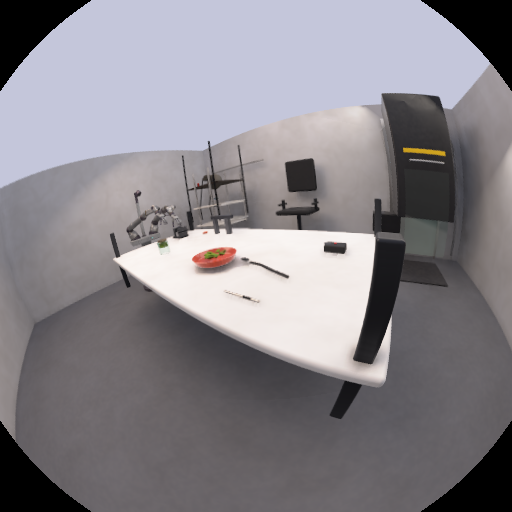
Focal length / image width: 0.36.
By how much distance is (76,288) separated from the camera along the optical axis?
7.429 feet

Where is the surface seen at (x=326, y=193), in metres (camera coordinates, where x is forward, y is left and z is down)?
(2.997, -1.266, -1.123)

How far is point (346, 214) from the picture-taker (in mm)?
2913

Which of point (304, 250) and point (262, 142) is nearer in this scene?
point (304, 250)

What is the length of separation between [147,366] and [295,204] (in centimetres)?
343.4

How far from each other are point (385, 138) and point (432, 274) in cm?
215.6

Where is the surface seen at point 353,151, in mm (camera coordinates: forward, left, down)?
(2419, -1632, -1749)

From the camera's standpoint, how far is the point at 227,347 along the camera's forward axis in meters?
1.358

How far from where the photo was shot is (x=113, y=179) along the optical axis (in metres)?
2.679

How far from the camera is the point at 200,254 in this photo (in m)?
1.164

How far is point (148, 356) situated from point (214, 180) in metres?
2.775

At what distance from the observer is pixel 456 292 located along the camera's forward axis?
120.5 centimetres

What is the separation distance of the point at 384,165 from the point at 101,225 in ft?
16.992

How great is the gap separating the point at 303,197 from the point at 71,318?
464.4 centimetres

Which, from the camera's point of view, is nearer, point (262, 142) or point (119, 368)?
point (119, 368)

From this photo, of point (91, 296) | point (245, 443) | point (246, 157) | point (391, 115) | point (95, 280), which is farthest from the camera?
point (246, 157)

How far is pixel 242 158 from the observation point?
3.743m

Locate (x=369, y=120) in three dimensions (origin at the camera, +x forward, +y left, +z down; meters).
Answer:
(2.015, -1.866, -2.227)

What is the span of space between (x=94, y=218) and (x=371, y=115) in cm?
527.3

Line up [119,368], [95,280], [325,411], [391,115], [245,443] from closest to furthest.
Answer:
[245,443] → [325,411] → [119,368] → [391,115] → [95,280]

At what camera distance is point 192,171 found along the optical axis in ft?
13.864

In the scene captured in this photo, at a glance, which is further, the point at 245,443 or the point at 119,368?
the point at 119,368

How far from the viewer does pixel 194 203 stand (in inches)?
174.78
